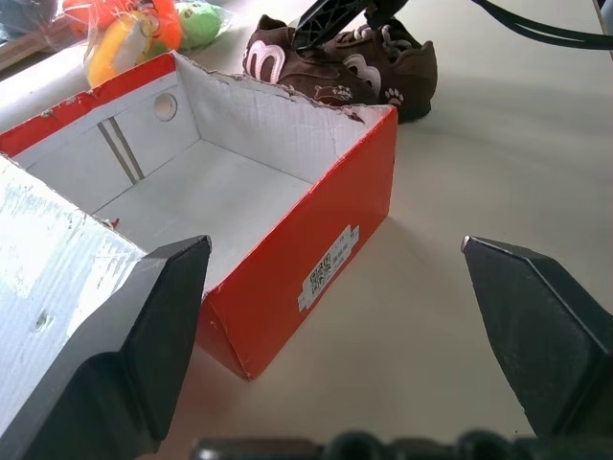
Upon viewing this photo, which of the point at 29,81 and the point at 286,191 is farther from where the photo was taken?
the point at 29,81

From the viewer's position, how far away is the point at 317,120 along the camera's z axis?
0.255 m

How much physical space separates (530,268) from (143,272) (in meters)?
0.078

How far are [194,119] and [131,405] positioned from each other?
30.1 cm

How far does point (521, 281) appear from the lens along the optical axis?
0.257ft

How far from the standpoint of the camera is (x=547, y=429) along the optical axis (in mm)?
69

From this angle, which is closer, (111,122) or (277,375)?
(277,375)

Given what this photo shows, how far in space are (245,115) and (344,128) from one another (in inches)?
3.42

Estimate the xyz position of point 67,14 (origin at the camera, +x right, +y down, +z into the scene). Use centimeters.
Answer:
(-25.7, -23.3, 39.7)

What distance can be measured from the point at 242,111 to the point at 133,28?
218 mm

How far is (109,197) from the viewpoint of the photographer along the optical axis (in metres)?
0.297

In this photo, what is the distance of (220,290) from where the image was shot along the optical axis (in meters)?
0.135

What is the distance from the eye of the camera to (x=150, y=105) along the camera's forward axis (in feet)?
0.954

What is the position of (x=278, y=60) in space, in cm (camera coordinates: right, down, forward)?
(-2.5, -14.8, 32.4)

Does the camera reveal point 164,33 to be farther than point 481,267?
Yes

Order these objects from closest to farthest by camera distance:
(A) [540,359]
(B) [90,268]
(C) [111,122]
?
1. (A) [540,359]
2. (B) [90,268]
3. (C) [111,122]

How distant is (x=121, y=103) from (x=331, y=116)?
0.154 metres

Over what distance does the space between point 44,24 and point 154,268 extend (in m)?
0.475

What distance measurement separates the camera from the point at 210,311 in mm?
140

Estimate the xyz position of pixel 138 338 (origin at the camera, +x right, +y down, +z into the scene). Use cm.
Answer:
(-2.8, 1.8, 6.3)

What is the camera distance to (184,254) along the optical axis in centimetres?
8.8

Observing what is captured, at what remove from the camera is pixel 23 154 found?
236 mm

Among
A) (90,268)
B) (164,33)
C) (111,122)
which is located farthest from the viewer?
(164,33)
